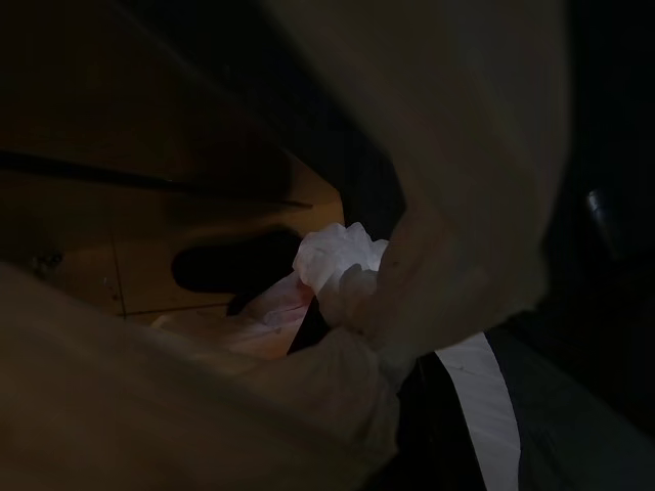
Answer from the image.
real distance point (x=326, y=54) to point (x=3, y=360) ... 4.9 in
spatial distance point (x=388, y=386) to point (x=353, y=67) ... 4.4 in
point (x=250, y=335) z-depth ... 4.4 in
